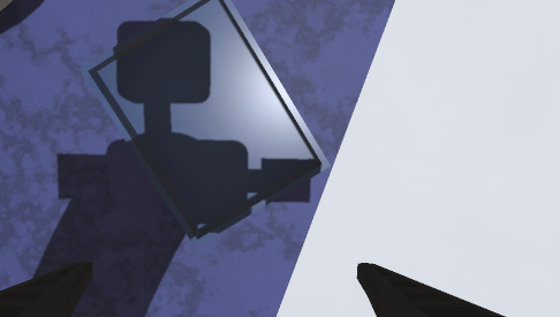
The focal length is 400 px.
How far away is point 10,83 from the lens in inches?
8.80

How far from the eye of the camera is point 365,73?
246 millimetres

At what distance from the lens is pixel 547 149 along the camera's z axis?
0.269 metres

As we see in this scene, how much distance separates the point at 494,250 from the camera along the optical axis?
0.917 feet

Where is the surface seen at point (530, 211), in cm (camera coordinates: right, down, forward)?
(15.7, 3.2, 27.7)

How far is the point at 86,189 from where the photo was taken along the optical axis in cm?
24.2

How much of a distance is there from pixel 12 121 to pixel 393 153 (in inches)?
9.23

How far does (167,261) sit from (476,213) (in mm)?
198

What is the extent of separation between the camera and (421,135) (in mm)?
258

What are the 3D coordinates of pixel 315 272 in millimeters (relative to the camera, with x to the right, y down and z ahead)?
(21, 71, 269)

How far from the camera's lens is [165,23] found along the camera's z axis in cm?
21.2

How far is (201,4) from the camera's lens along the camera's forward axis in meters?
0.218
